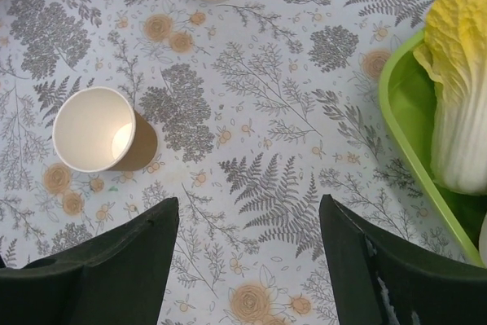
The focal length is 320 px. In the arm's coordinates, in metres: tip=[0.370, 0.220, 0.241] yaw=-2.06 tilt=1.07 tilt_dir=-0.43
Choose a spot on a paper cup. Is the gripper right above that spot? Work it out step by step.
Paper cup: at (100, 135)
Going straight down, the gripper lands at: (275, 218)
Offset right in the image ≈ -0.203 m
Offset up in the image ≈ 0.097 m
Image right, in the arm's axes = (cos(yaw), sin(yaw)) = (cos(-2.06), sin(-2.06)) = (-0.470, -0.883)
Image up, in the arm's axes = (-sin(yaw), cos(yaw)) = (0.883, -0.470)
Move = offset right × image right + offset up × image up = -0.203 × (-0.470, -0.883) + 0.097 × (0.883, -0.470) = (0.181, 0.134) m
Goal = tip + move = (0.370, 0.220) + (0.181, 0.134) = (0.551, 0.354) m
Distance to move = √(0.181² + 0.134²) = 0.225 m
Lined up (within 0.02 m)? 0.225 ≥ 0.02, so no
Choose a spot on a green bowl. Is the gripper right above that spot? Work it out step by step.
Green bowl: at (406, 87)
Going straight down, the gripper lands at: (275, 218)
Offset right in the image ≈ 0.154 m
Offset up in the image ≈ 0.147 m
Image right, in the arm's axes = (cos(yaw), sin(yaw)) = (cos(-2.06), sin(-2.06)) = (-0.470, -0.883)
Image up, in the arm's axes = (-sin(yaw), cos(yaw)) = (0.883, -0.470)
Move = offset right × image right + offset up × image up = 0.154 × (-0.470, -0.883) + 0.147 × (0.883, -0.470) = (0.057, -0.205) m
Goal = tip + move = (0.370, 0.220) + (0.057, -0.205) = (0.427, 0.015) m
Distance to move = √(0.057² + (-0.205)²) = 0.213 m
Lined up (within 0.02 m)? 0.213 ≥ 0.02, so no
